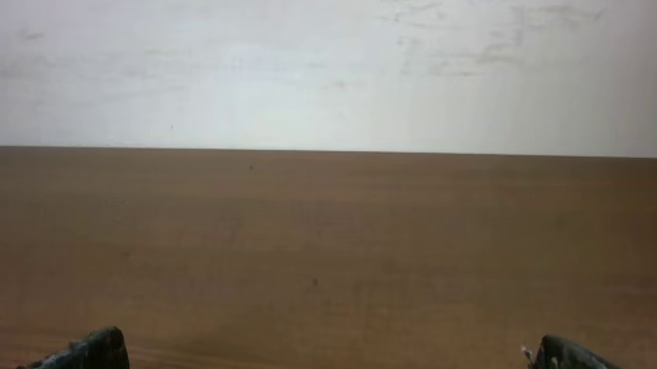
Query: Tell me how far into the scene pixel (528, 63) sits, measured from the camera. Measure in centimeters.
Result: Looks like 54.7 cm.
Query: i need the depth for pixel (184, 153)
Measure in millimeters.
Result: Approximately 660 mm.
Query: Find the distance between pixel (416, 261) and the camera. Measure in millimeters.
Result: 396 mm from the camera.
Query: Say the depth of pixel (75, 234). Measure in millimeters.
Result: Close to 465 mm.
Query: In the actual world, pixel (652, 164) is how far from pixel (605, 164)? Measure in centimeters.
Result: I'd say 6.1 cm.
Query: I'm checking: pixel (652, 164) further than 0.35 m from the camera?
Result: yep
